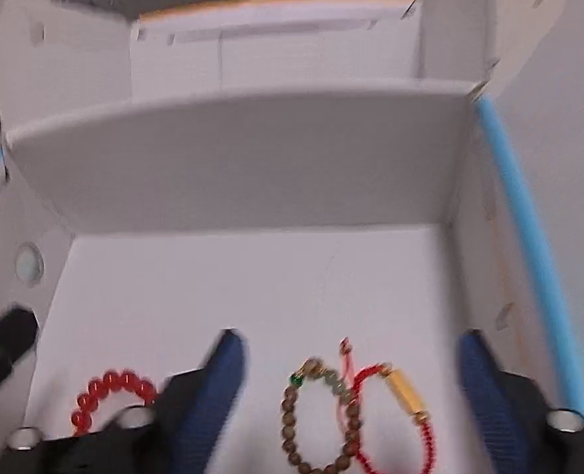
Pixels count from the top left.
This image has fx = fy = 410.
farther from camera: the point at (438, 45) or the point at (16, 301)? the point at (438, 45)
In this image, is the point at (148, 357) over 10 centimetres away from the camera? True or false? true
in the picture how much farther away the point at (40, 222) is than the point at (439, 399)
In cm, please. 8.1 centimetres
